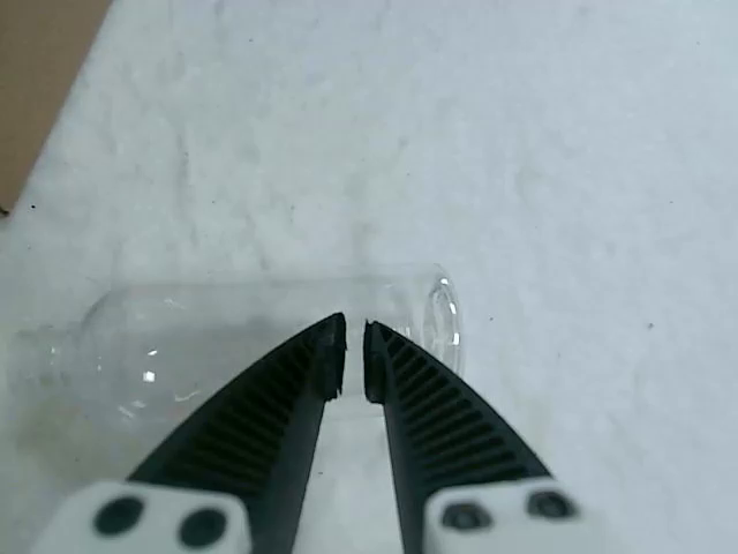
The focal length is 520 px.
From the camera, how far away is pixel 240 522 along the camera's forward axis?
7.1 cm

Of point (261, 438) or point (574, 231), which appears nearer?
point (261, 438)

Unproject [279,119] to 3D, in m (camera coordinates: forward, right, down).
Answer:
(0.211, -0.040, -0.064)

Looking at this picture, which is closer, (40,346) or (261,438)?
(261,438)

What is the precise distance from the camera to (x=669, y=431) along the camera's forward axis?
0.617 feet

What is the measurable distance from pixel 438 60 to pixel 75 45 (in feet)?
0.486

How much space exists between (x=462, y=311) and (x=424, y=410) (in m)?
0.094

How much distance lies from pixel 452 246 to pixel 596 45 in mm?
133

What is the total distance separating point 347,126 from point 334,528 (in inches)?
5.90

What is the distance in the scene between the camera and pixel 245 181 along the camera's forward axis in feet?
0.654

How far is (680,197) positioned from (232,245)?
18.8 cm

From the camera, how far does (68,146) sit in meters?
0.193

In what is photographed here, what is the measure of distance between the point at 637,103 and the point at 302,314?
0.595 feet

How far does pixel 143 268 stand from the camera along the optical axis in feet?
0.599

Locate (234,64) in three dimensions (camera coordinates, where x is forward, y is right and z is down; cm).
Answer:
(21.7, -6.0, -8.9)

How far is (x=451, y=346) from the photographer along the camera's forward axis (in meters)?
0.189

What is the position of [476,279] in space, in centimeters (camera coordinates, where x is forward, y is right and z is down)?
(19.9, 3.7, 0.1)

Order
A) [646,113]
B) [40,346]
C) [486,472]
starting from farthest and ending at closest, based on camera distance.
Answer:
[646,113], [40,346], [486,472]

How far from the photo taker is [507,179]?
0.705ft

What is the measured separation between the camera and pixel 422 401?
0.108 meters

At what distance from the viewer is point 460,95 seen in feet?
0.745

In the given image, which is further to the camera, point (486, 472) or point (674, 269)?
point (674, 269)

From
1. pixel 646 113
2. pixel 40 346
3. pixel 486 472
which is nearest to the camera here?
pixel 486 472
